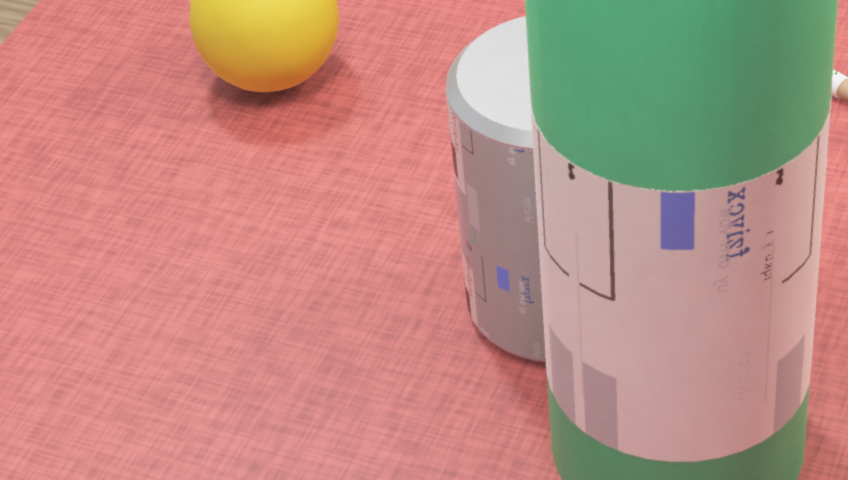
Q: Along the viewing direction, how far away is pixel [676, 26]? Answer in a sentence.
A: Its depth is about 496 millimeters.
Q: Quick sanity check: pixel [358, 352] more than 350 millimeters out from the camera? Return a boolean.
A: True
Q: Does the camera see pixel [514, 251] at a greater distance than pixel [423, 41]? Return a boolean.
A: False
